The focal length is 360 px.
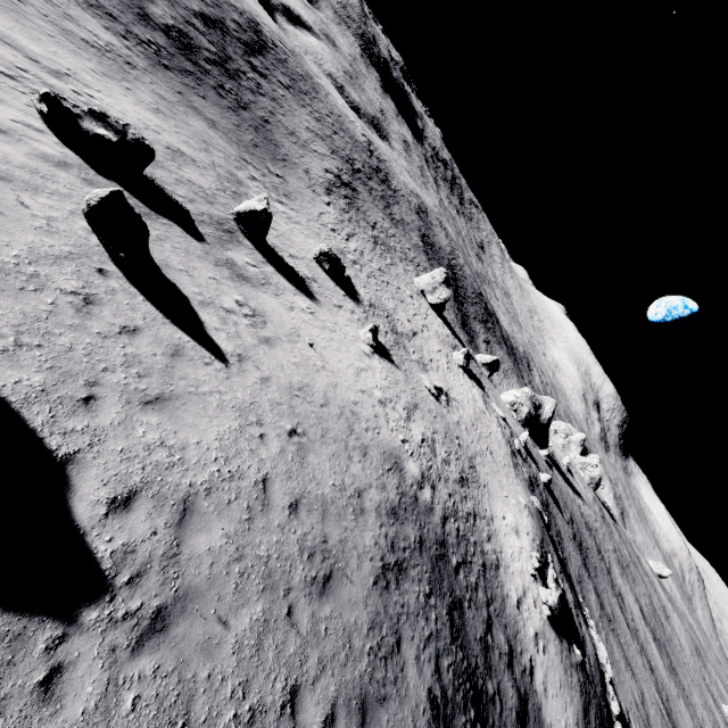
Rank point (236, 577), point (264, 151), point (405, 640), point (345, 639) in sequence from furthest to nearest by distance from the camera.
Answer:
point (264, 151), point (405, 640), point (345, 639), point (236, 577)

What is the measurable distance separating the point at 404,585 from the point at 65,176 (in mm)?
16294

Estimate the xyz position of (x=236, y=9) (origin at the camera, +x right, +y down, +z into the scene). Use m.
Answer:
(-15.52, -42.98, 44.16)

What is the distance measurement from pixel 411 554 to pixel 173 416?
9413mm

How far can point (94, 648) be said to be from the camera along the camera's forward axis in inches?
194

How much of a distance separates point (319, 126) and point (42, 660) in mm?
60519

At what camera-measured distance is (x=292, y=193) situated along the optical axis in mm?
36188

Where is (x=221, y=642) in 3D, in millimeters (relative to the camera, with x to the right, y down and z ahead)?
(-2445, 4763, 6234)

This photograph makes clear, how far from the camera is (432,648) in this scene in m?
11.1

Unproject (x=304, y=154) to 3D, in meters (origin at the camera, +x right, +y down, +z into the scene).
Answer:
(-7.09, -24.92, 43.22)

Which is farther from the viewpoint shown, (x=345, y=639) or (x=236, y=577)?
(x=345, y=639)

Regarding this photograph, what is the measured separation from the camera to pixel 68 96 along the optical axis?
14.8m

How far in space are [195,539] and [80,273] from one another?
668 centimetres

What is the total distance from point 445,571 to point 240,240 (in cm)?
1828

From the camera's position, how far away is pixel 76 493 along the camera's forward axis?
5.75m

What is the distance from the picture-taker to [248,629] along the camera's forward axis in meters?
6.73

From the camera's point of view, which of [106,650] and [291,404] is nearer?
[106,650]

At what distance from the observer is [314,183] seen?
41.9 m

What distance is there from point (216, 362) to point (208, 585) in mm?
5685

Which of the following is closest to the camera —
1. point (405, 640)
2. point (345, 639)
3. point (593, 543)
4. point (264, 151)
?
point (345, 639)

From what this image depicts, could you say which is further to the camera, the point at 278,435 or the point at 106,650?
the point at 278,435

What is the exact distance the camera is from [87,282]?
27.9 ft

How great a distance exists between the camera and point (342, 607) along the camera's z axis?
29.1 feet
